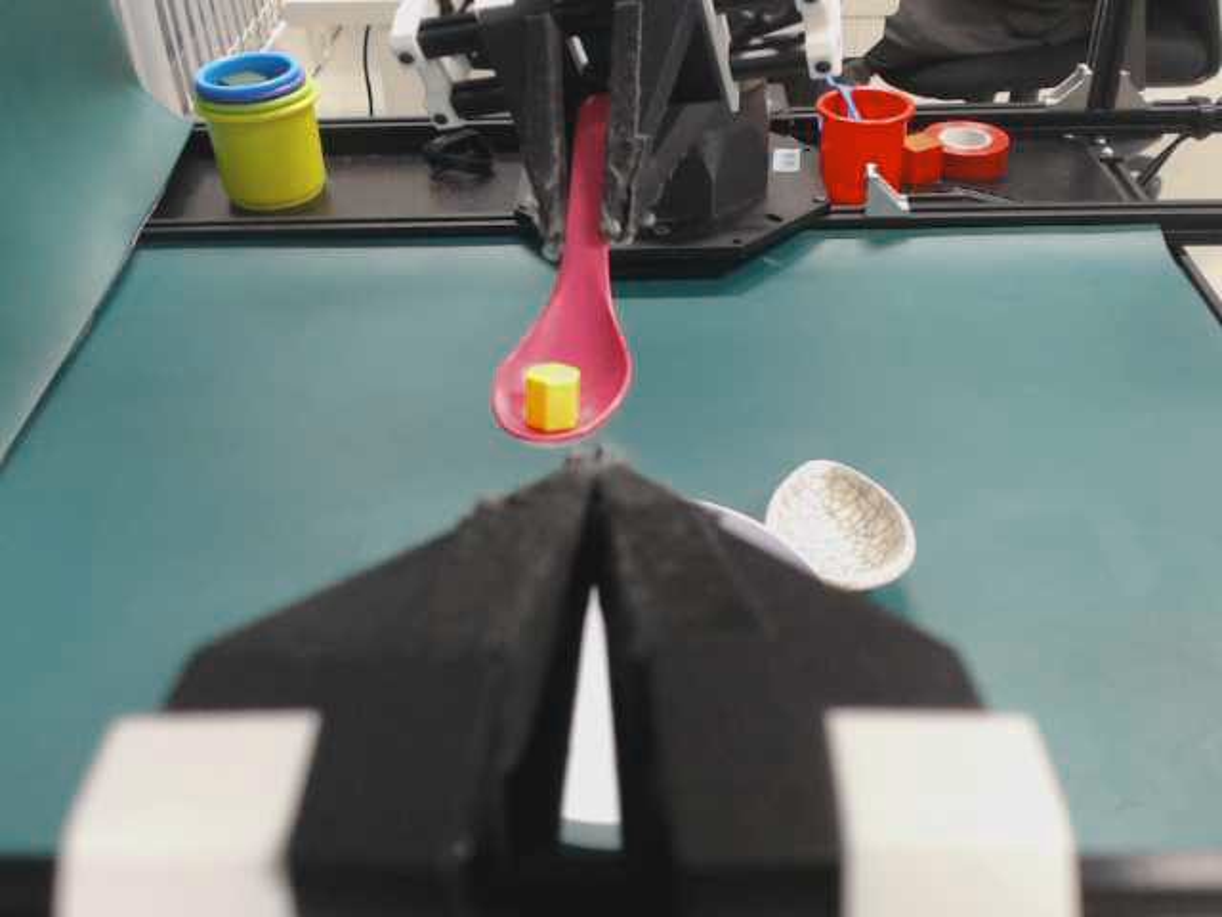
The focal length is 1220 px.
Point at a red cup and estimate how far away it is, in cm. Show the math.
Position in the image: (850, 144)
Opposite edges: (821, 147), (902, 147)
Size in pixels = 902 - 821 = 81 px
Real size ~ 5.5 cm
Depth = focal length * real size / size in pixels = 1220 * 5.5 / 81 = 82.8 cm
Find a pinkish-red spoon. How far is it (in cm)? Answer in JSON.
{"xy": [575, 333], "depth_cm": 30.4}
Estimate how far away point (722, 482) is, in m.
0.605
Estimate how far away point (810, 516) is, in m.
0.562
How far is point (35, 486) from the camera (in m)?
0.626
